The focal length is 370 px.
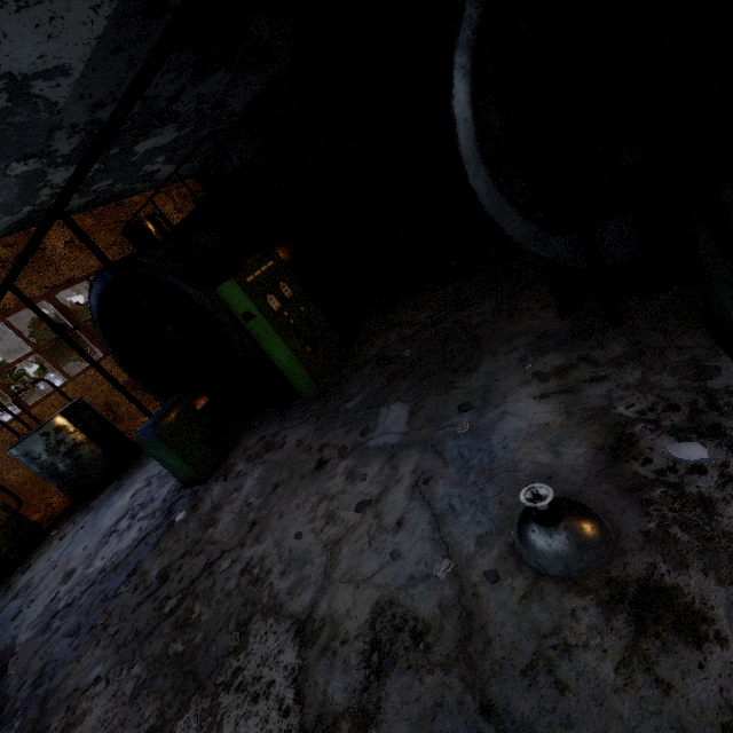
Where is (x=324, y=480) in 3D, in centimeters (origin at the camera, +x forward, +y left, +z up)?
(445, 51, -138)

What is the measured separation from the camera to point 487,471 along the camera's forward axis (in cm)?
321

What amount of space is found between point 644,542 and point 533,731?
117cm

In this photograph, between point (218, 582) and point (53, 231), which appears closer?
point (218, 582)

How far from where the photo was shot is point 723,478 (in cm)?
220

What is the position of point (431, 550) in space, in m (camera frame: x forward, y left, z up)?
(2.90, -0.51, -1.45)

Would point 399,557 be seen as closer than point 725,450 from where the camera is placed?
No

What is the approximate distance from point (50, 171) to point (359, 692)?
41.8ft

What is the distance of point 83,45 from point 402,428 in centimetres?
862

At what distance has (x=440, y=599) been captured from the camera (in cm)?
256

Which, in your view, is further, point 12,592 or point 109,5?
point 12,592

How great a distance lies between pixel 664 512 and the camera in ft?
7.30

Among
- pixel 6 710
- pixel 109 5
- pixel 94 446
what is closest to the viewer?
pixel 6 710

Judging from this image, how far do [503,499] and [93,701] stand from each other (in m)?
4.51

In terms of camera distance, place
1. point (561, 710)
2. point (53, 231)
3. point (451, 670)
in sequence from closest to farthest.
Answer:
point (561, 710)
point (451, 670)
point (53, 231)

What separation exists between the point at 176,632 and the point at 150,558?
6.39 feet

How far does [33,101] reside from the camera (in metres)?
6.88

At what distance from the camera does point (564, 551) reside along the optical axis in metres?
2.19

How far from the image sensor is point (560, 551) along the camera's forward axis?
86.6 inches

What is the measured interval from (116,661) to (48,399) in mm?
9585

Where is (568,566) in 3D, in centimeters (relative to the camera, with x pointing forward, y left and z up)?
(219, -121, -120)

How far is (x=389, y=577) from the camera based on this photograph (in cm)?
291

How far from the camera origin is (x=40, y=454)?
894 cm
